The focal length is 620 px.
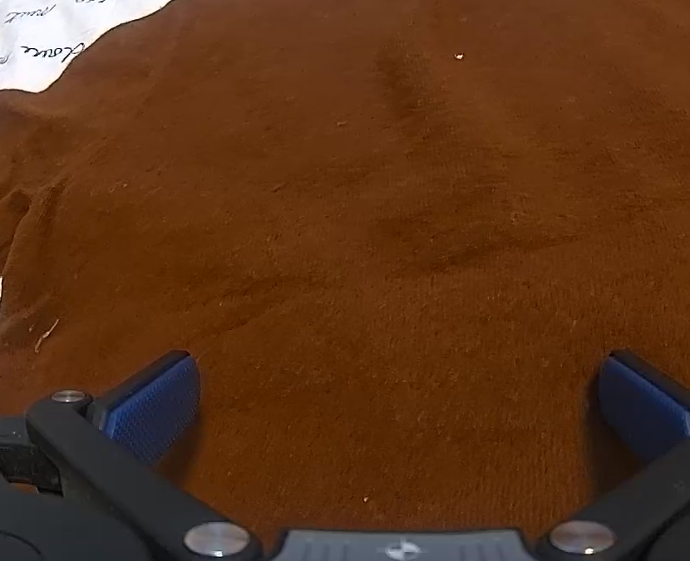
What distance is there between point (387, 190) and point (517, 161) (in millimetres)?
43

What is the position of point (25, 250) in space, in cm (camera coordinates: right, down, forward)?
(-12.3, -0.8, 21.7)

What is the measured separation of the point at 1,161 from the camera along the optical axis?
26.5 centimetres

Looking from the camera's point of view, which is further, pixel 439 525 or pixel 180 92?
pixel 180 92

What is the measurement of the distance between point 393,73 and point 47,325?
0.157m

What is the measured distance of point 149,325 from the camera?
0.195 meters

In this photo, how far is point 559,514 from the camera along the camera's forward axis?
12.9cm

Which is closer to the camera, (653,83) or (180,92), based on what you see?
(653,83)

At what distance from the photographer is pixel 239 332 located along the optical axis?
184mm

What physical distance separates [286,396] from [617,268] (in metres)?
0.098

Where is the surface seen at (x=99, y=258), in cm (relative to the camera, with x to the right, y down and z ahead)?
(-8.9, -0.6, 21.3)

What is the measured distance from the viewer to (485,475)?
14.0cm

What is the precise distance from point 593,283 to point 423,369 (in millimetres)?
52

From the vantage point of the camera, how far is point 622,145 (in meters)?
0.183

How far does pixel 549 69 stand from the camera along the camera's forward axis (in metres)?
0.208

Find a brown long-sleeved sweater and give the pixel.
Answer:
(450, 170)

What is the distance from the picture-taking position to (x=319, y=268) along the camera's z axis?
0.190 m

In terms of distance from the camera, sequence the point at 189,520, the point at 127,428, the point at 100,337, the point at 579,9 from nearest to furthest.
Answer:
the point at 189,520, the point at 127,428, the point at 100,337, the point at 579,9
